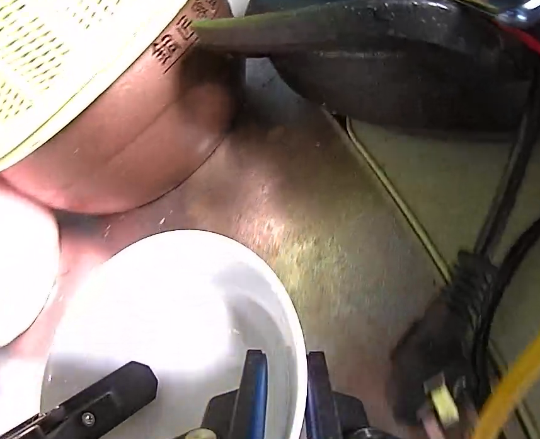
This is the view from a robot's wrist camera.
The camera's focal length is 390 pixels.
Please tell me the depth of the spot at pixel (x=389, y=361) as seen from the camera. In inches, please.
6.4
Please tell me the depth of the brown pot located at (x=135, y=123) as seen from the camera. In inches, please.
8.8
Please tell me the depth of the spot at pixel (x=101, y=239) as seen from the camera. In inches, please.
11.8
